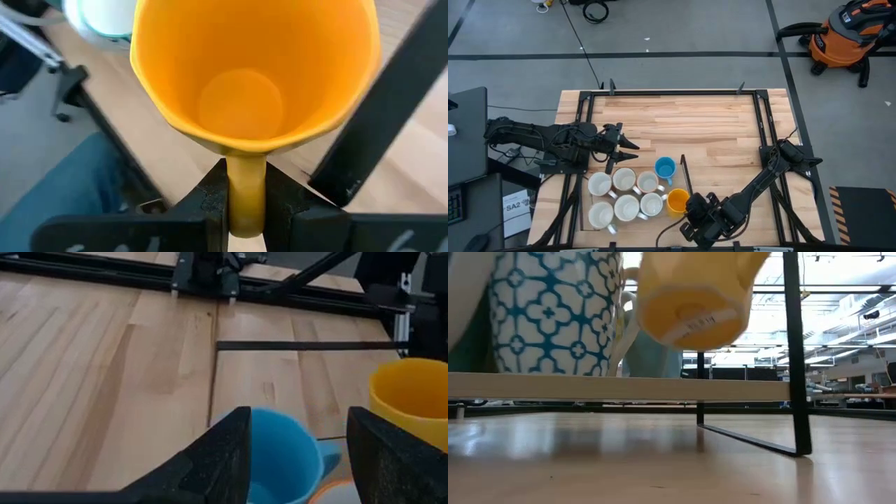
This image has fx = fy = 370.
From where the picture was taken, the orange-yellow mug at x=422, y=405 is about fourteen inches away.
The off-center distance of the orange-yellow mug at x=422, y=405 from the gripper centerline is five inches right.
